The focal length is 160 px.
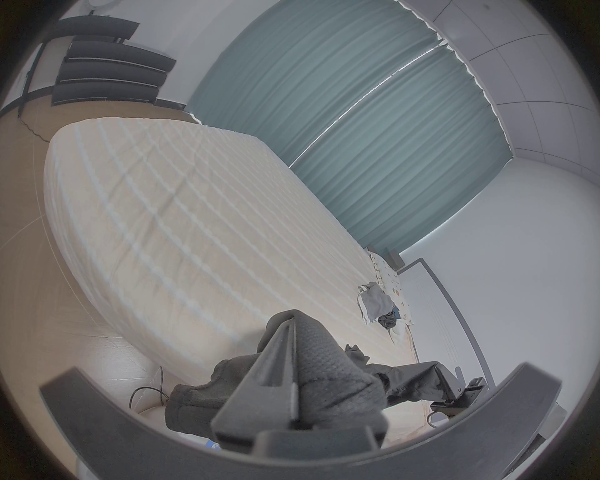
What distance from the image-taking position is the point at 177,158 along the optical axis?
39.9 centimetres

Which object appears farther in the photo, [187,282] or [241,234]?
[241,234]

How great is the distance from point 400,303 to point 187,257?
1.391 metres

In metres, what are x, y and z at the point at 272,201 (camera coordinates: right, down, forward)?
(-0.120, -0.174, 0.714)

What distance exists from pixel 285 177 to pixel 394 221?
1.403 metres

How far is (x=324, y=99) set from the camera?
4.258ft

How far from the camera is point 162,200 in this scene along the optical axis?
29.5 cm

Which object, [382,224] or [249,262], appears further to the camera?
[382,224]

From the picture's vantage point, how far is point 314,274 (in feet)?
1.971

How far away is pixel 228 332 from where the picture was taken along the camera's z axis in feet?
0.842

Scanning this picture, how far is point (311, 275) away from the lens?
22.96 inches

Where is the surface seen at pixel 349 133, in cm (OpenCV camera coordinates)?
(50.6, -107.0, 142.2)

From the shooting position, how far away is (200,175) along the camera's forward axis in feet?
1.452

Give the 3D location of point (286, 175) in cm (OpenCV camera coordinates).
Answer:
(-9.6, -48.8, 117.9)

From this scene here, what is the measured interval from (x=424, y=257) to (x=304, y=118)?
196.3 cm

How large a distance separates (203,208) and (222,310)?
0.265 m

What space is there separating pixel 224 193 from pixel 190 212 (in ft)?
0.539

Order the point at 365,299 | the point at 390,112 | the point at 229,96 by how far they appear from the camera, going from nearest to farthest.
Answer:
the point at 365,299 → the point at 390,112 → the point at 229,96

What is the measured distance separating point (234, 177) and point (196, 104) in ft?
6.602

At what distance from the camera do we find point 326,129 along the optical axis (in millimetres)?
1441

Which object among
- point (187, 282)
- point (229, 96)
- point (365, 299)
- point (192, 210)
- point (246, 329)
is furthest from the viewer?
point (229, 96)

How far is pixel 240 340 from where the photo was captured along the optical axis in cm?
26.3
